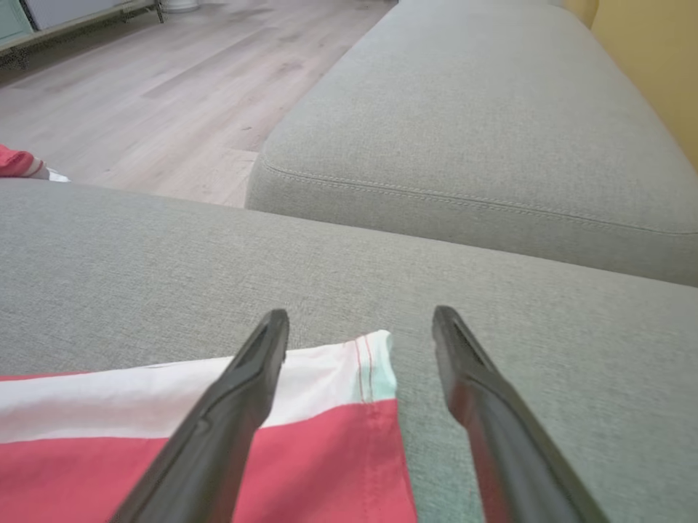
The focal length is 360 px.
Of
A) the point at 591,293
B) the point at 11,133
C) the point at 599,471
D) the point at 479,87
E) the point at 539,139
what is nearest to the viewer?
the point at 599,471

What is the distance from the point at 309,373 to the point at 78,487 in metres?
0.10

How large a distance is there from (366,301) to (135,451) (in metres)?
0.14

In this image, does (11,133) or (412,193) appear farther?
(11,133)

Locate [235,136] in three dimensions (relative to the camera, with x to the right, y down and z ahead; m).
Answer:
(-0.384, -0.422, 1.250)

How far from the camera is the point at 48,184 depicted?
0.35 meters

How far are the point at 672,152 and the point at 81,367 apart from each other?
24.23 inches

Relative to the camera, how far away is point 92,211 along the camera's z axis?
0.995 feet

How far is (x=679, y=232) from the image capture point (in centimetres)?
34.7

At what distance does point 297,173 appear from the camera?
42.2cm

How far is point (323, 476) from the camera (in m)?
0.13

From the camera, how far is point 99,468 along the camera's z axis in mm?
137

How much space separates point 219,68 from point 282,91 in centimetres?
47.6

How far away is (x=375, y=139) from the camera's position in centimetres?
43.1

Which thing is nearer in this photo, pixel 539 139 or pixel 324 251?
pixel 324 251

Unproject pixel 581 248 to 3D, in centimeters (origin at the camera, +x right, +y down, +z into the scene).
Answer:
(23.8, -1.3, 36.1)

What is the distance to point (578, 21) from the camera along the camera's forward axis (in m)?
0.93

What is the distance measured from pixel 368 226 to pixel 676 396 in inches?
11.71

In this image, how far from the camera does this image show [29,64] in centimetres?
195.7

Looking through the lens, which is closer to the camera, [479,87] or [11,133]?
[479,87]

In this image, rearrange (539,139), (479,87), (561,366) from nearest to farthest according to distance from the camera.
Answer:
(561,366) → (539,139) → (479,87)

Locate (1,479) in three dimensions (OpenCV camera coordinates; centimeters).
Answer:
(-13.9, 8.7, 13.1)

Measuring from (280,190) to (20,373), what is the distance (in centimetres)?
29.9
